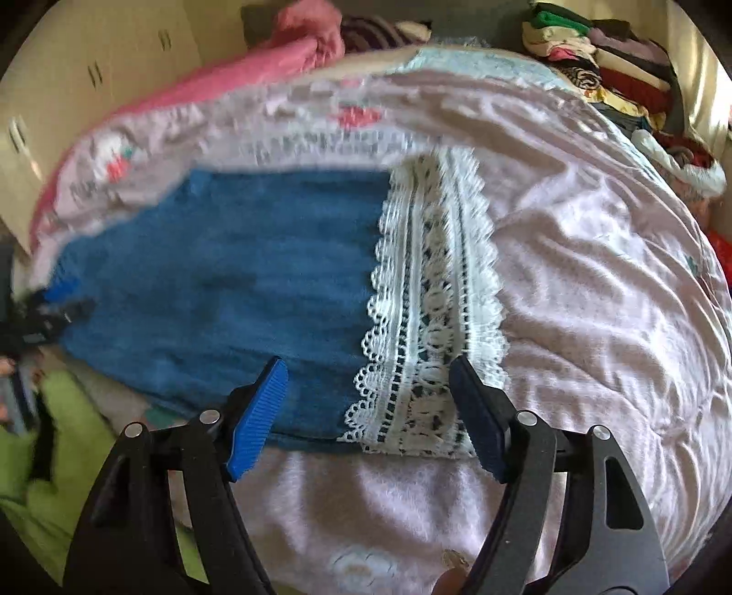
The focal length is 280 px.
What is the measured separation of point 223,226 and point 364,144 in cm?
17.5

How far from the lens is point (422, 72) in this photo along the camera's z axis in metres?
0.463

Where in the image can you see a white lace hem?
[430, 321]

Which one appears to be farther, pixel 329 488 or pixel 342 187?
pixel 342 187

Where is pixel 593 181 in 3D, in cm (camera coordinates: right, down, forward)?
(20.9, -10.2, 18.0)

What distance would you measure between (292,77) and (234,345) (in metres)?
0.966

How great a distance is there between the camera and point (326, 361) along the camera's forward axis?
0.441 ft

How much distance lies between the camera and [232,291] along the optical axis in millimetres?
162

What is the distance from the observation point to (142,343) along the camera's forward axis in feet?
0.532

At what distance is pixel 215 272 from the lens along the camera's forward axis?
17.3 cm

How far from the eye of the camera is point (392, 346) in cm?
13.5

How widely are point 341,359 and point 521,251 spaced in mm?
126

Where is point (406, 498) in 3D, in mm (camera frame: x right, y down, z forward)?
(18, 90, 98)

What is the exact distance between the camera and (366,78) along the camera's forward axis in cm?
51.8

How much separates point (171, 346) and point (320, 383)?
4.47 inches

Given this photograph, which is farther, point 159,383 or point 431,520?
point 159,383

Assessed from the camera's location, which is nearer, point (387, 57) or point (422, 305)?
point (422, 305)

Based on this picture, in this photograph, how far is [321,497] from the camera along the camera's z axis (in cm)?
10.4
